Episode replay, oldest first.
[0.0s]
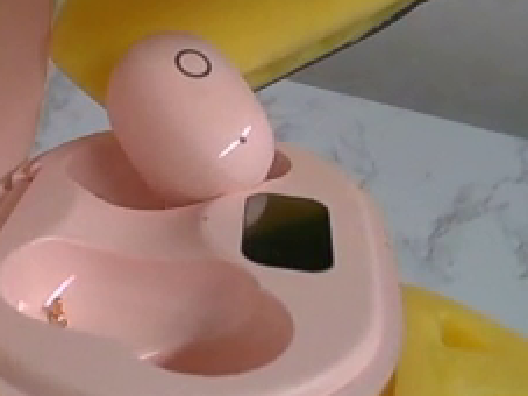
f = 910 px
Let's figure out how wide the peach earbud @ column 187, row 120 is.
15 mm

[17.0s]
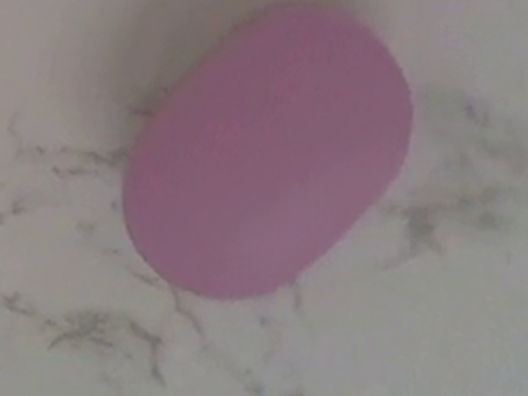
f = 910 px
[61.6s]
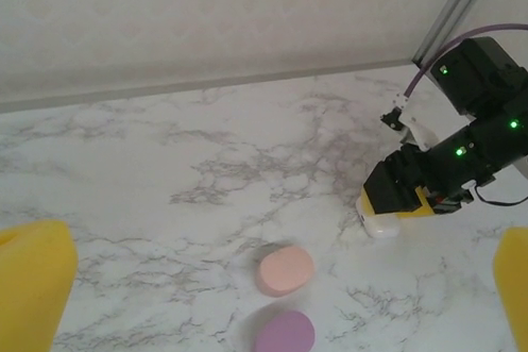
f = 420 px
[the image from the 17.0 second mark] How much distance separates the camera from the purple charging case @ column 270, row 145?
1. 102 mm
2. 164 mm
2.

